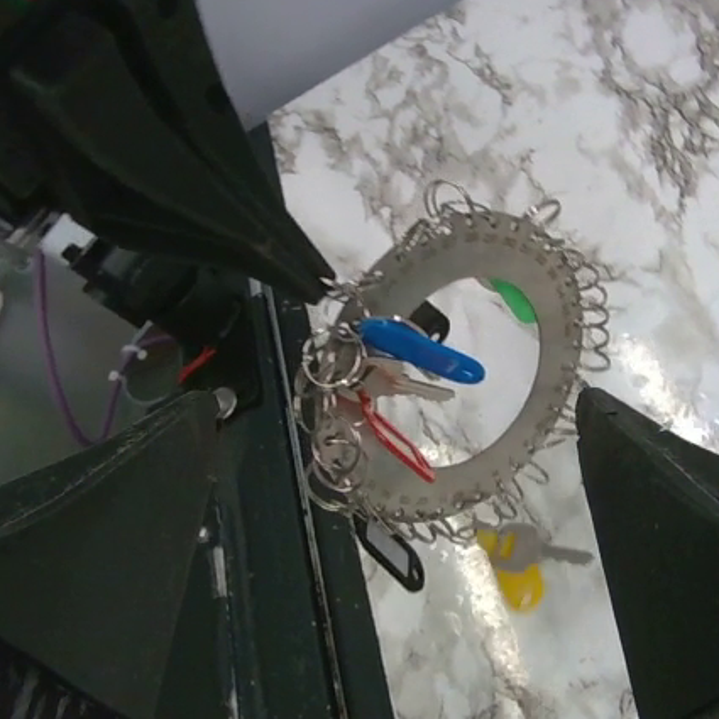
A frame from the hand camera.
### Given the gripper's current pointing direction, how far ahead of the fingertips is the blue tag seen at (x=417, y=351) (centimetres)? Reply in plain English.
Ignoring sideways offset, the blue tag seen at (x=417, y=351) is ahead of the fingertips along the gripper's axis by 6.0 cm.

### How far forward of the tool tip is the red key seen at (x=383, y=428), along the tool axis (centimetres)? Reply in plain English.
The forward offset of the red key seen at (x=383, y=428) from the gripper's fingertips along the gripper's pointing direction is 5.2 cm.

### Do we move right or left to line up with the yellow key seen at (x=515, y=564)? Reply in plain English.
With respect to the fingers, the yellow key seen at (x=515, y=564) is located on the right.

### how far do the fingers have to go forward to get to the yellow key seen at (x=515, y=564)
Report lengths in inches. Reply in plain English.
The forward distance from the fingertips along the gripper's pointing direction to the yellow key seen at (x=515, y=564) is 2.1 in.

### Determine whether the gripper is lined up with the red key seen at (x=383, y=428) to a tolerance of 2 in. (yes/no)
No.

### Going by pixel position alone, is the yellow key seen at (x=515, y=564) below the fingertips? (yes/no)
Yes.

